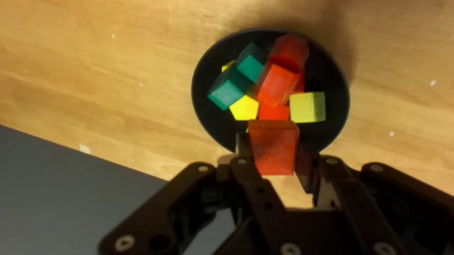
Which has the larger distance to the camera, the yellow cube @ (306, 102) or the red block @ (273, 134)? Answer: the yellow cube
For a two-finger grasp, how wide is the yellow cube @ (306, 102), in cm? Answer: 3.9 centimetres
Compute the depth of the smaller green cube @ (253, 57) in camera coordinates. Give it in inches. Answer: 11.1 inches
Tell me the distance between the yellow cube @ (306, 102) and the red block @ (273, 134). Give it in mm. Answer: 158 millimetres
